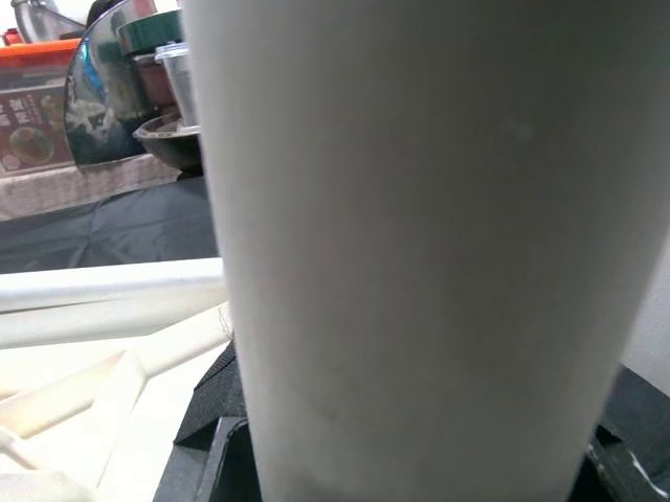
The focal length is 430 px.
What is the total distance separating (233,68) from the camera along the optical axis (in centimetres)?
4.3

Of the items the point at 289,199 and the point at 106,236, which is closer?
the point at 289,199

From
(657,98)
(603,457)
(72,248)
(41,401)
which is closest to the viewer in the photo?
(657,98)

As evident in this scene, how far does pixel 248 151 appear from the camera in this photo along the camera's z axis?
4.6 centimetres

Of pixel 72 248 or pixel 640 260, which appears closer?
pixel 640 260

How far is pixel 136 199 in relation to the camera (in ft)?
2.325

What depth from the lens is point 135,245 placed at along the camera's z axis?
53.4 cm

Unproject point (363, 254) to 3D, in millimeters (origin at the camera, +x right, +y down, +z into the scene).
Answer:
(3, 1, 44)

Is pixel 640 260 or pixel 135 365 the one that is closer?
pixel 640 260

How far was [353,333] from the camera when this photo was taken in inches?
1.89

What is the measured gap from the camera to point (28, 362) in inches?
12.25

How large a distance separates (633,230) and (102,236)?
0.635 meters

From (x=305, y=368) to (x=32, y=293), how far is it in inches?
14.10

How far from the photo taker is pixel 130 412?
26.5 centimetres

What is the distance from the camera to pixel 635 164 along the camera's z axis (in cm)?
4.0

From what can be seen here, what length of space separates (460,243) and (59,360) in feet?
1.155

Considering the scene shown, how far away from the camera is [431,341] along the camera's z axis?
4.6cm

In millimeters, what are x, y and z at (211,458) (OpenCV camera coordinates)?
(-18, 31, 62)

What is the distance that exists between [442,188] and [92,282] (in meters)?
0.344

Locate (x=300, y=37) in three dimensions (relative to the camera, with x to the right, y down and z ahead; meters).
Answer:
(-0.003, -0.019, 0.038)

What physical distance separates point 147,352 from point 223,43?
29.0cm

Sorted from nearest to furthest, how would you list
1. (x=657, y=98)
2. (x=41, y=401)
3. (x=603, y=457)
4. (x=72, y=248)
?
(x=657, y=98) → (x=603, y=457) → (x=41, y=401) → (x=72, y=248)

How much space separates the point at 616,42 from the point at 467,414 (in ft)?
0.135
